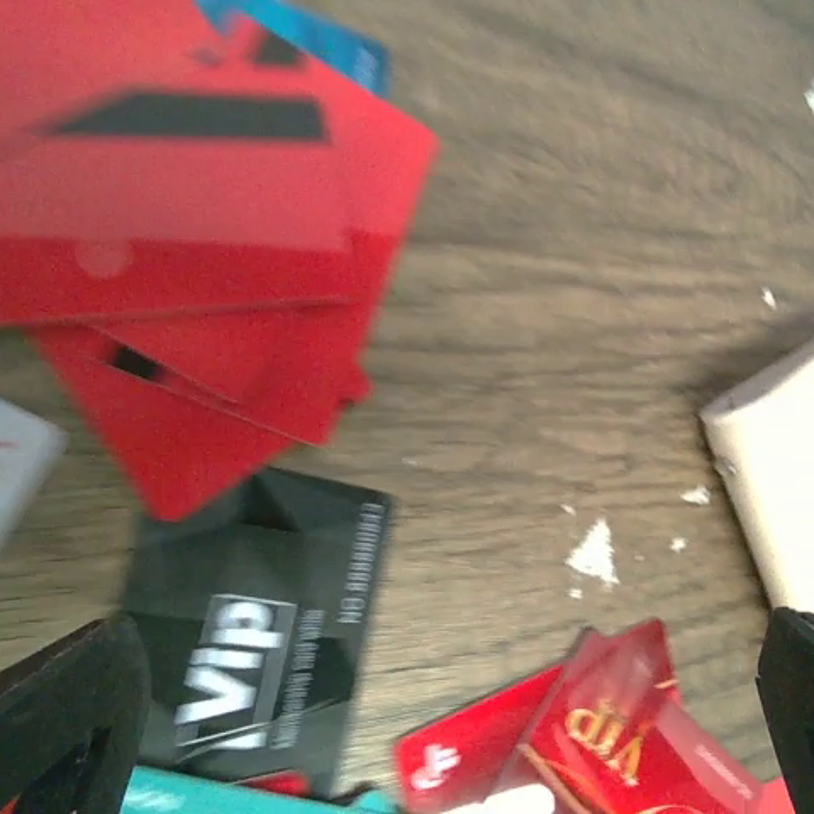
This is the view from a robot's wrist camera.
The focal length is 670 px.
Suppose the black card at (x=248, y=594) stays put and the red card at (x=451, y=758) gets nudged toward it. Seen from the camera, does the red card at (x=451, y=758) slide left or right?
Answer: Left
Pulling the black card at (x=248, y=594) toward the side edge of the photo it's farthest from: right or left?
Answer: Right
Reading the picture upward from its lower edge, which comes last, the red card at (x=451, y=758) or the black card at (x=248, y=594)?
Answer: The black card
